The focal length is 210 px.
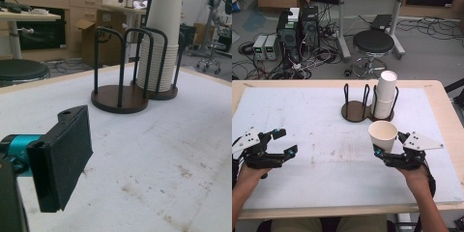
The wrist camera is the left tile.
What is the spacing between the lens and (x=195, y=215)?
0.619 ft

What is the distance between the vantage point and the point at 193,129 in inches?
12.88

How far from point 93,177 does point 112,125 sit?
0.11 meters

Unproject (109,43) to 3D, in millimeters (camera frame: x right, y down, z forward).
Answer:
(-68, -904, 2661)

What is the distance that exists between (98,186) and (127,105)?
17.3 cm

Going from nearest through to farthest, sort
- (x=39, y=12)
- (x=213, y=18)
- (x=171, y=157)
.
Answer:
(x=171, y=157)
(x=39, y=12)
(x=213, y=18)

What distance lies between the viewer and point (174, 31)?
0.38 metres

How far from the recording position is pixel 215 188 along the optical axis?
0.22 meters

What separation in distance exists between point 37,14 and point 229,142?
1.58 meters

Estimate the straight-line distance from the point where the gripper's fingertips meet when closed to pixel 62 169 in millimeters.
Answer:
58

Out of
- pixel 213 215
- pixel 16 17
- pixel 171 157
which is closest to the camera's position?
pixel 213 215

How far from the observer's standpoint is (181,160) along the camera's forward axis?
0.26m

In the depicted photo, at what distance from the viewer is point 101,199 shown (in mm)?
204

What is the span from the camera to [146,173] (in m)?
0.24

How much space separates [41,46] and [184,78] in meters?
2.42

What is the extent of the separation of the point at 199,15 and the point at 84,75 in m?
4.71

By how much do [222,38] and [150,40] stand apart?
4876 mm

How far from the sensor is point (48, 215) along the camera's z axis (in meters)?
0.19

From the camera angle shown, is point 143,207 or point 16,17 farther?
point 16,17

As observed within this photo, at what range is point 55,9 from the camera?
8.192ft

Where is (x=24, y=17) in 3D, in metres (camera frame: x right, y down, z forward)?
(-0.562, -0.615, 1.401)

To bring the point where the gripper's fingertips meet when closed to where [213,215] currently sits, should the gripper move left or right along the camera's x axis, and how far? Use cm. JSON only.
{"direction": "right", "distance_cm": 6.5}

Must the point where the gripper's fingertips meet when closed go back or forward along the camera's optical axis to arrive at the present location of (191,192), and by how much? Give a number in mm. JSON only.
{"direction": "forward", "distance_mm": 105}

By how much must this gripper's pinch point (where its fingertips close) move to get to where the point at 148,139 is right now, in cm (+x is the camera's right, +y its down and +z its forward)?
(1.9, 2.8, 18.7)

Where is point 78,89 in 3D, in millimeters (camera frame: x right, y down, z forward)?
(-73, -54, 439)

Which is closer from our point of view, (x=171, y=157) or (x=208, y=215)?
(x=208, y=215)

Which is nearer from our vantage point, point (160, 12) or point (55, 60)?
point (160, 12)
